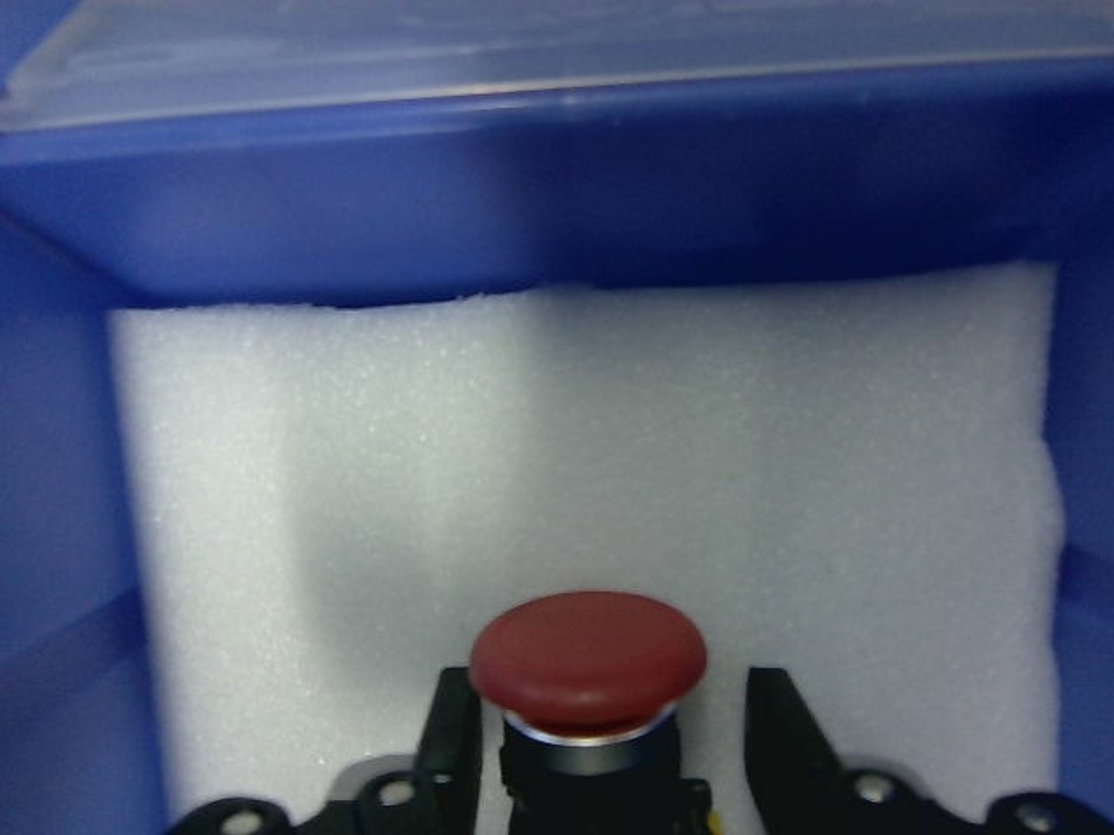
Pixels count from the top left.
Edge to edge, the red button at (582, 661) spans 37 mm.
